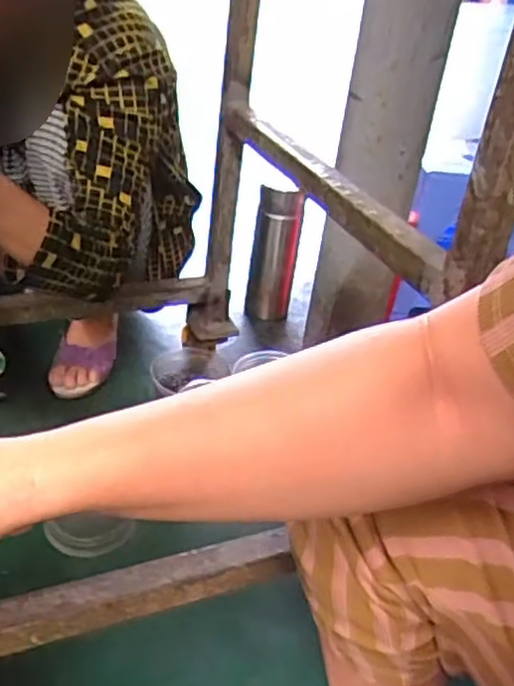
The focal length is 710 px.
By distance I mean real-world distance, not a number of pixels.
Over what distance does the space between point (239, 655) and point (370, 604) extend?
0.339 metres

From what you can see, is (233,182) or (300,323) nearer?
(233,182)

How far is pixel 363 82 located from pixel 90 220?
0.362 metres

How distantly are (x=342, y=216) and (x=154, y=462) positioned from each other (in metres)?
0.417

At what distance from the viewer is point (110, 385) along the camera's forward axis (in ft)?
3.609

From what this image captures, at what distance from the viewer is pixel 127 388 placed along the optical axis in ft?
3.602

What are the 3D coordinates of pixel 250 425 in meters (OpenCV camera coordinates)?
(-0.003, 0.037, 0.324)

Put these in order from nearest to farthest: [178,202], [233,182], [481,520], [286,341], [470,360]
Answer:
[470,360]
[481,520]
[233,182]
[178,202]
[286,341]

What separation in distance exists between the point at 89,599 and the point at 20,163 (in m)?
0.625

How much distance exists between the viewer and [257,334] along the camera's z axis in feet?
4.161

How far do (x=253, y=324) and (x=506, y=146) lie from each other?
0.817m

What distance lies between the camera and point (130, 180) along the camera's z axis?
81.3 cm

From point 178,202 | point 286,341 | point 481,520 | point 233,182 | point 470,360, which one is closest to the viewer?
point 470,360

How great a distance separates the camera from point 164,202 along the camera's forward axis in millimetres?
1040

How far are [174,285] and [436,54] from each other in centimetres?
45.3

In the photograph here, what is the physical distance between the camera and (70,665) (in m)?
0.687

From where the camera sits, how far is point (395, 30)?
806 mm

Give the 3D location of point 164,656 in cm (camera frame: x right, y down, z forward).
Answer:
(-9.1, 30.8, 70.1)

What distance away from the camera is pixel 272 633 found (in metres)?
0.722

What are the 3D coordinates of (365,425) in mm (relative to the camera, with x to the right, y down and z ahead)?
(49, 37, 322)

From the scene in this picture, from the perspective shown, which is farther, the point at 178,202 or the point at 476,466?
the point at 178,202

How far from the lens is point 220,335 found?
1.063m

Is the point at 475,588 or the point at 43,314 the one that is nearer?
the point at 475,588
